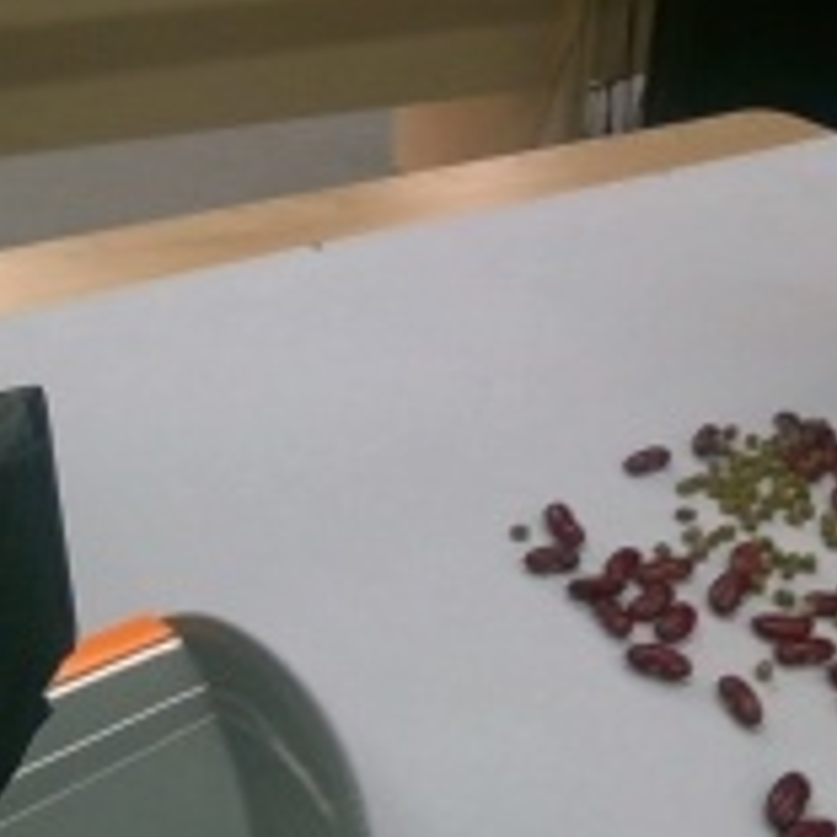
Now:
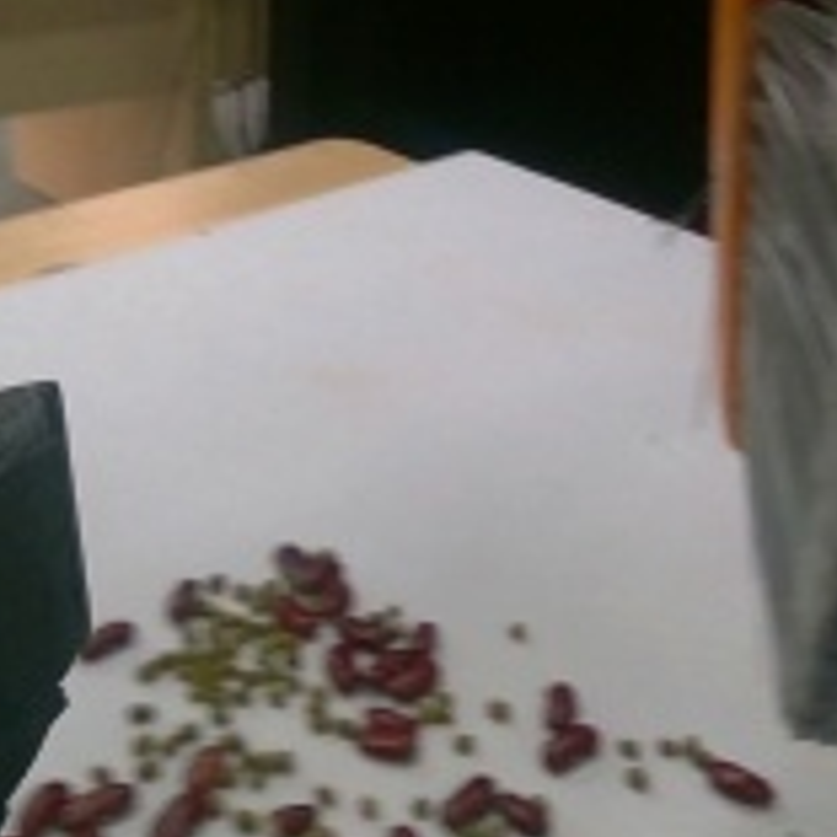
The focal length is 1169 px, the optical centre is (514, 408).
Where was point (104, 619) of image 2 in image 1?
[642, 448]
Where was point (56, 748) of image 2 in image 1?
[617, 525]
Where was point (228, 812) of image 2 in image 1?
[766, 590]
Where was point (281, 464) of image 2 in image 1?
[765, 353]
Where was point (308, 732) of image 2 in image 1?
[823, 546]
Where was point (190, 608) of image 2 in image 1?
[711, 447]
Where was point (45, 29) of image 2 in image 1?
[447, 26]
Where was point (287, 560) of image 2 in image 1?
[786, 423]
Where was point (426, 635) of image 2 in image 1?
out of view
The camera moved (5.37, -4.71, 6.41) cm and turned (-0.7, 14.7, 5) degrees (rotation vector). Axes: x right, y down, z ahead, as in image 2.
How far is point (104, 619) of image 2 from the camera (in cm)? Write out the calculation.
In image 1: (642, 448)
Lens distortion: small
With the camera's turn undone = (642, 448) rotated by (0.7, -14.7, -5) degrees = (343, 436)
Parallax in x = 343 - 104 = 239 px
Pixels from centre = 343 - 514 = -171 px
Depth = (focal length × move right - pixels from centre × move ahead) / parallax = (1169 × 5.37 - (-171) × 6.41) / 239 = (6277.53 - (-1096.11)) / 239 = 7373.64 / 239 = 30.9 cm
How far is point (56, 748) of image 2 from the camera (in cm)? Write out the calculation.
In image 1: (617, 525)
Lens distortion: small
With the camera's turn undone = (617, 525) rotated by (0.7, -14.7, -5) degrees = (325, 515)
Parallax in x = 325 - 56 = 269 px
Pixels from centre = 325 - 514 = -189 px
Depth = (focal length × move right - pixels from centre × move ahead) / parallax = (1169 × 5.37 - (-189) × 6.41) / 269 = (6277.53 - (-1211.49)) / 269 = 7489.02 / 269 = 27.8 cm
